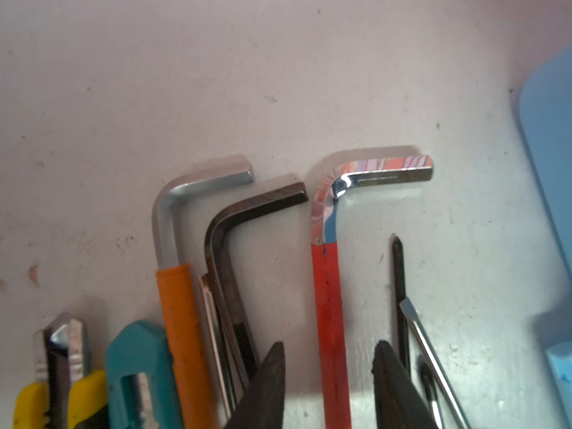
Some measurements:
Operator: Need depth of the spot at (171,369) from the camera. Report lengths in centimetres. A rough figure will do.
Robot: 11
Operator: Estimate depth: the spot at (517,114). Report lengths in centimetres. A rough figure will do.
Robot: 10
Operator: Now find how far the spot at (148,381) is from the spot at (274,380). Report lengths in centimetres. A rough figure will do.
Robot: 6
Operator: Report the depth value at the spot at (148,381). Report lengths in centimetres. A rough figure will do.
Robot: 11
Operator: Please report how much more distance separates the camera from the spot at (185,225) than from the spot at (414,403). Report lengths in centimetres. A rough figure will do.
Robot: 6
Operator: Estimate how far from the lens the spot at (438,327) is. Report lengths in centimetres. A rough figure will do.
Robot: 11
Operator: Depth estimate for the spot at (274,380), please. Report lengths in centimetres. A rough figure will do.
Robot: 8
